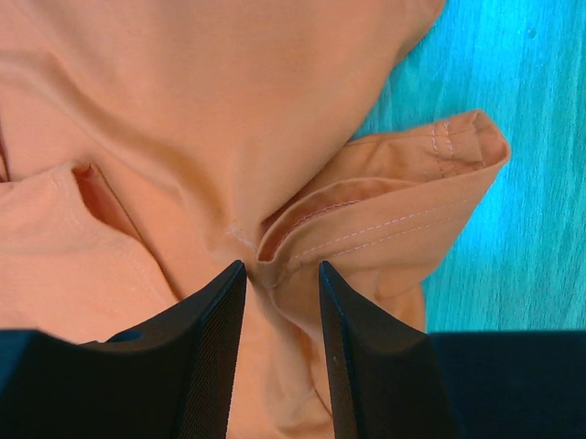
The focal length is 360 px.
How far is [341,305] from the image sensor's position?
9.6 cm

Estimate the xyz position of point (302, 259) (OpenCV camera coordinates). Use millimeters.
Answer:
(3, 14, 149)

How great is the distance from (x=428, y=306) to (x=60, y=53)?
0.242 metres

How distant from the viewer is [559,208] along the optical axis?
0.544ft

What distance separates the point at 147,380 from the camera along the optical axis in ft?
0.174

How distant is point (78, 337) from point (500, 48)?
29.1cm

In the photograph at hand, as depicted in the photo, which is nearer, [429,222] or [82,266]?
[429,222]

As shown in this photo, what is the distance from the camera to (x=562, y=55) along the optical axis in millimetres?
152

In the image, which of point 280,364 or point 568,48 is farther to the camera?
point 280,364

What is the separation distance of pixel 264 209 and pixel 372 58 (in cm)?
8.1

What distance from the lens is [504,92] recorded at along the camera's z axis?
0.159 m

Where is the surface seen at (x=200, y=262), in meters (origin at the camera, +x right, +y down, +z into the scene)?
(-0.055, 0.022, 0.206)

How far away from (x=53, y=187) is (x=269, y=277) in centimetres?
14.3

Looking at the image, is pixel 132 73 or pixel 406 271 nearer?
pixel 406 271

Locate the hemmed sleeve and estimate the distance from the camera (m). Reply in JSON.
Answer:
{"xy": [385, 210], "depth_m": 0.148}

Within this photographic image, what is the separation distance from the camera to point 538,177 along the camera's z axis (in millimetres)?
165

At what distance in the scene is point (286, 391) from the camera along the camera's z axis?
0.199 metres

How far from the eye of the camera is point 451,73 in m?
0.161
